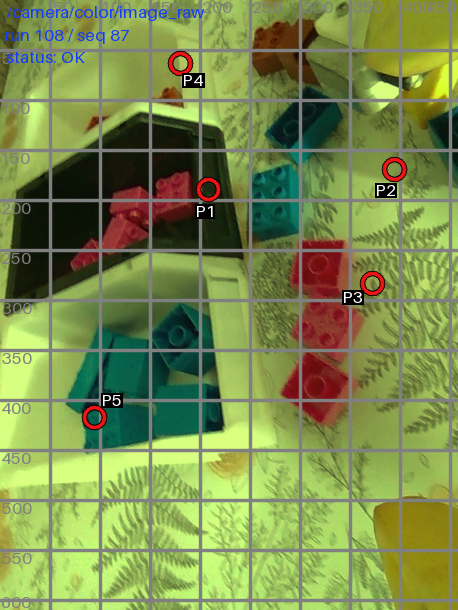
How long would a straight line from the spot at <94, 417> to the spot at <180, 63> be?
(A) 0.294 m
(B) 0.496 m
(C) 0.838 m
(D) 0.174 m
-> (A) 0.294 m
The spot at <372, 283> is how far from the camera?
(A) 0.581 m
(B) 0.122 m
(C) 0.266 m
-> (C) 0.266 m
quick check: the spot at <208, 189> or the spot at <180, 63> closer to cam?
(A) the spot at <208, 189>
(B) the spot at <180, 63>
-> (A) the spot at <208, 189>
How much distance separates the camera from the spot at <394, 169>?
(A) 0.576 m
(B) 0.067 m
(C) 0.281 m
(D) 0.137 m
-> (C) 0.281 m
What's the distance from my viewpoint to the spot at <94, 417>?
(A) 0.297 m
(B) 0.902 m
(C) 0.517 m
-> (A) 0.297 m
